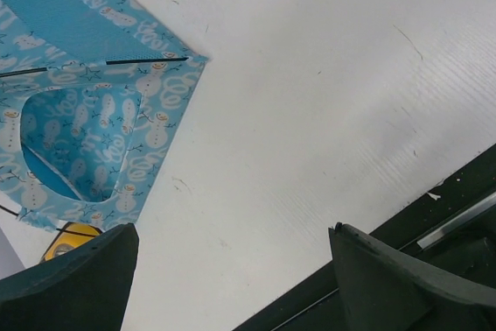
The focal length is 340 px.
Q: How far would my fingertips travel in a straight line to get to the pet tent at (74, 85)? Reply in plain English.
A: I estimate 37.8 centimetres.
